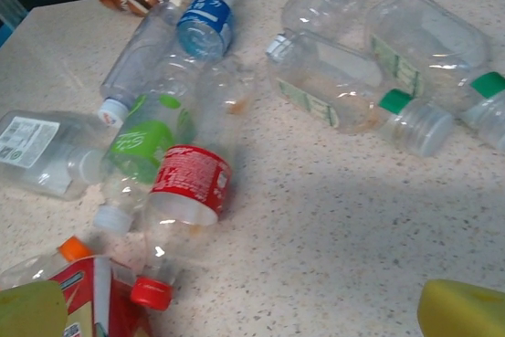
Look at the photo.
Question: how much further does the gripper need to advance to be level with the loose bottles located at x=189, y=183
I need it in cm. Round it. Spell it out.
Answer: Eighteen centimetres.

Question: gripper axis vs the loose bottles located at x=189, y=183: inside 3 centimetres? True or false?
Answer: False.

